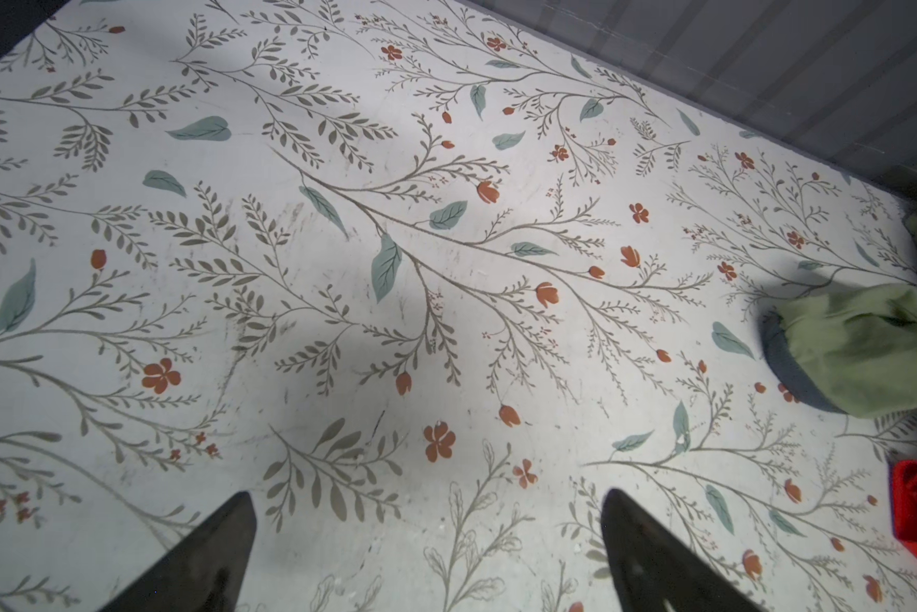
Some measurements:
Question: What about the cloth seen at (839, 348), within 500 mm of the jaw tips?
Answer: yep

